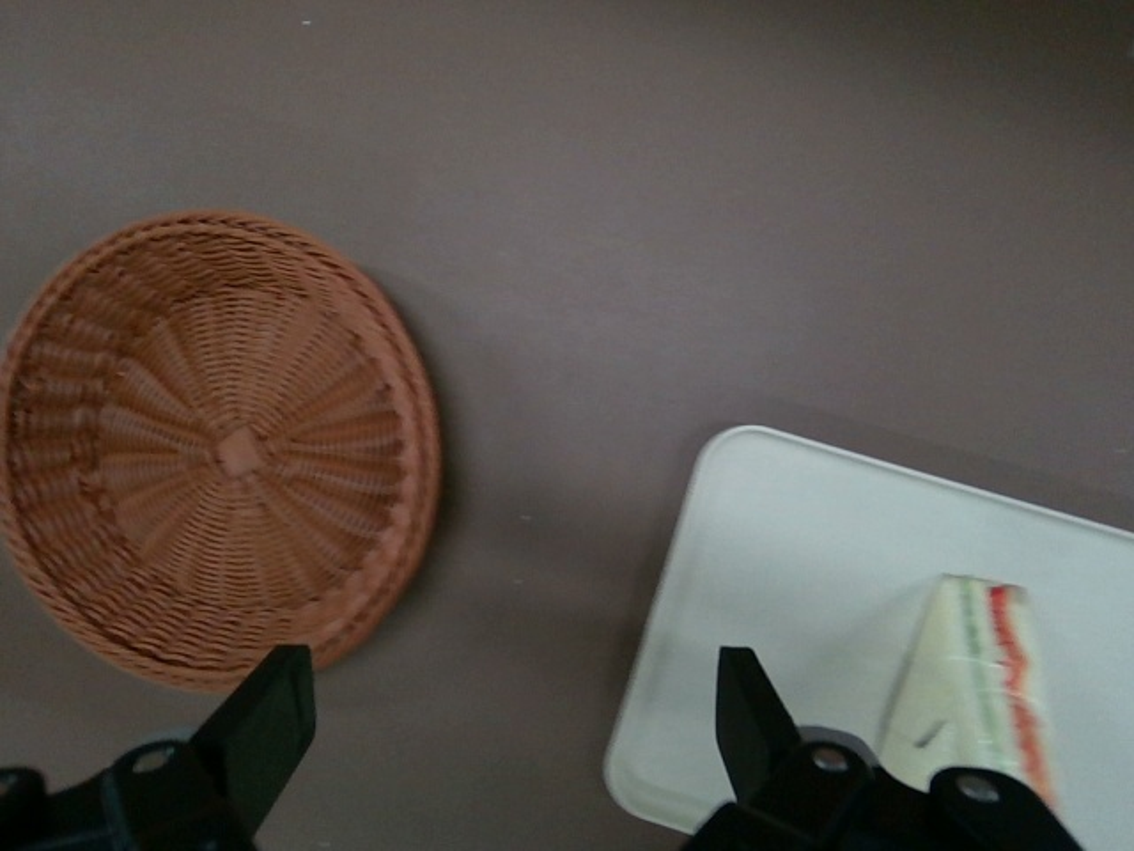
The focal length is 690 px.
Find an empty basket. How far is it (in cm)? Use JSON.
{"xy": [213, 445], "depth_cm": 45.8}
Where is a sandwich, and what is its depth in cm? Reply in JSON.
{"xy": [968, 685], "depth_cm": 39.3}
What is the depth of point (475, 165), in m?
0.44
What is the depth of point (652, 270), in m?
0.43
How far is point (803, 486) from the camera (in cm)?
42.8
